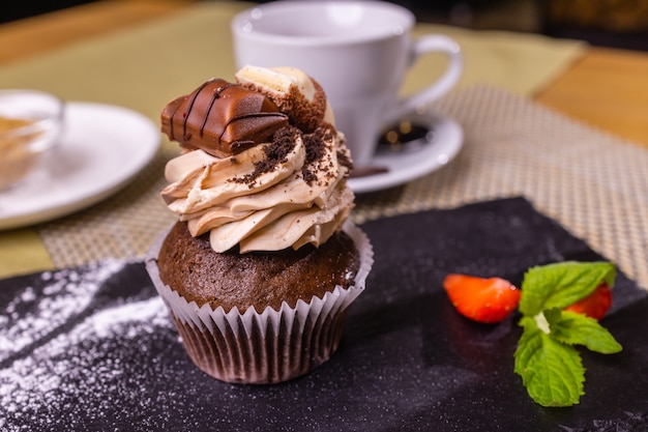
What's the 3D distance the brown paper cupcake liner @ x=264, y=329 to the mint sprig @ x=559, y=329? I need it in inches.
3.8 inches.
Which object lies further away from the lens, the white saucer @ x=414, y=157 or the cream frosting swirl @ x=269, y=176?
The white saucer.
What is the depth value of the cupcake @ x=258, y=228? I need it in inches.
13.3 inches.
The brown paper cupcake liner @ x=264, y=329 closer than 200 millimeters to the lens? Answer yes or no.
No.
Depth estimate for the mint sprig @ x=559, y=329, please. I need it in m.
0.356 meters.
